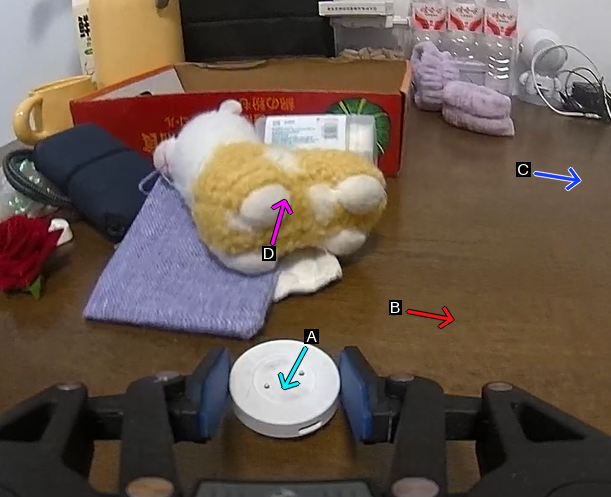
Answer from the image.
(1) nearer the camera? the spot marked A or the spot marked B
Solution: the spot marked A
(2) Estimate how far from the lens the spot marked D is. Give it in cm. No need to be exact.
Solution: about 20 centimeters
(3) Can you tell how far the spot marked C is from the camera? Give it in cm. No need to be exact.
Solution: about 37 centimeters
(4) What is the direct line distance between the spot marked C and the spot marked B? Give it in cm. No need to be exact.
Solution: about 26 centimeters
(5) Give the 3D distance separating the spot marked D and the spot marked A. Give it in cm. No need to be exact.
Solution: about 9 centimeters
